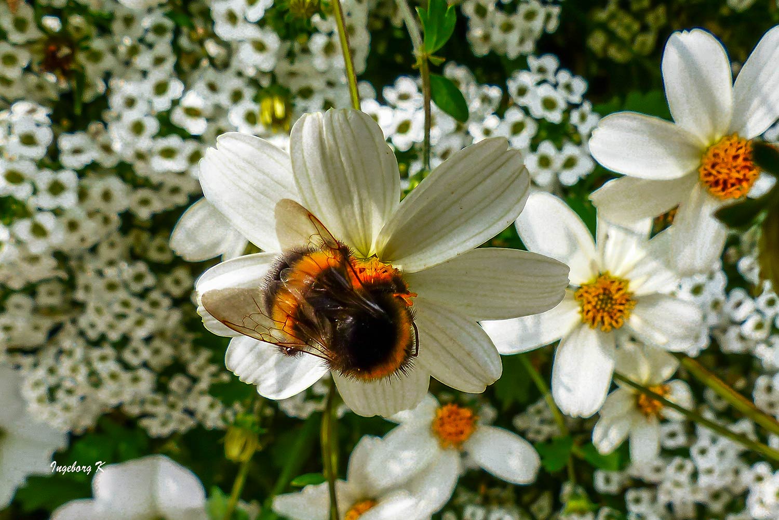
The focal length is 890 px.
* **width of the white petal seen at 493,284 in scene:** 0.8 cm
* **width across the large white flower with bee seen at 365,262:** 3.8 cm
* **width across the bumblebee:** 1.2 cm
